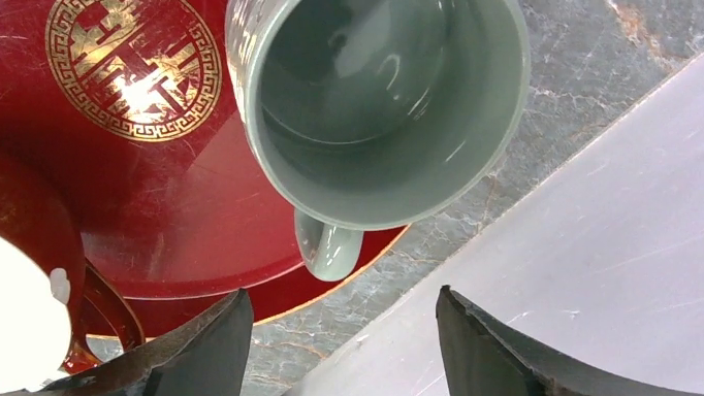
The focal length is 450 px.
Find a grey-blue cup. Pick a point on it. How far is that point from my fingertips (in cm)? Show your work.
Where the fingertips would meet: pixel (343, 299), depth ~ 15.0 cm
Grey-blue cup: pixel (379, 83), depth ~ 22.3 cm
Forward = object depth - fingertip depth = 22.3 - 15.0 = 7.3 cm
Right of the fingertips ~ 1.7 cm
Down from the fingertips ~ -10.0 cm
Total distance = sqrt(forward**2 + right**2 + down**2) = sqrt(7.3**2 + 1.7**2 + (-10.0)**2) = 12.5 cm
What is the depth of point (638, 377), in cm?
22.4
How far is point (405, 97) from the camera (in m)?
0.222
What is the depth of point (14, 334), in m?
0.176
